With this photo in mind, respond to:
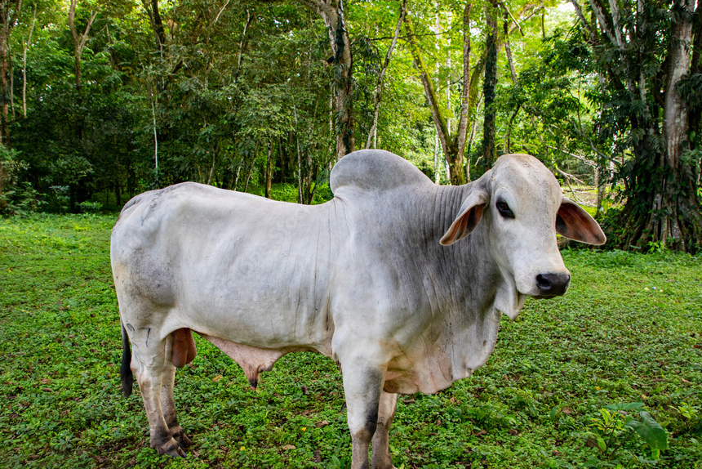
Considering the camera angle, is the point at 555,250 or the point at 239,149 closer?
the point at 555,250

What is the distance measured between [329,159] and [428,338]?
38.8 feet

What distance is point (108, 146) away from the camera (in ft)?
59.6

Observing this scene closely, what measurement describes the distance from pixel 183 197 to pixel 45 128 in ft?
57.8

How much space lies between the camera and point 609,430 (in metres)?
3.42

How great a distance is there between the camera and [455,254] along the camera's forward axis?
2743mm

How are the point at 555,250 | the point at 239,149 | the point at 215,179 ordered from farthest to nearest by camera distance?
the point at 215,179 > the point at 239,149 > the point at 555,250

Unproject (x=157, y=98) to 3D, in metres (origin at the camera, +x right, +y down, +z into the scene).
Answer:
(-5.72, -4.02, 14.53)

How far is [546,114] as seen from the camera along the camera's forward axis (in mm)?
12305

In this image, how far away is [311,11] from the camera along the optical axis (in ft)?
45.0

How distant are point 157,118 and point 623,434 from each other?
1443cm

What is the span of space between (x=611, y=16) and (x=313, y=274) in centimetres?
1084

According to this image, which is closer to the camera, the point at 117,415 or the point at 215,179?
the point at 117,415

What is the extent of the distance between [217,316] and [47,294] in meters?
5.13

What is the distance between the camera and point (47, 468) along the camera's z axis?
10.0 ft

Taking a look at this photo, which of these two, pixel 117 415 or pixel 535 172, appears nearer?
pixel 535 172

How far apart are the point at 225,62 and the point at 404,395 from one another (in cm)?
1296

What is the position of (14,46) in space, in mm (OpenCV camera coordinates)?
(-14177, -7880, 20591)

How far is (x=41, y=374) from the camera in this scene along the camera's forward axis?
14.2ft

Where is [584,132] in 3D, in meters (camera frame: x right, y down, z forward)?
(5.85, -2.55, 12.48)

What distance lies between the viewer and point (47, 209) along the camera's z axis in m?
17.9

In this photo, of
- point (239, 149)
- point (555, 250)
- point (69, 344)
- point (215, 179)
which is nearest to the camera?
point (555, 250)

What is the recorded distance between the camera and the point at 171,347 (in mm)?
3335
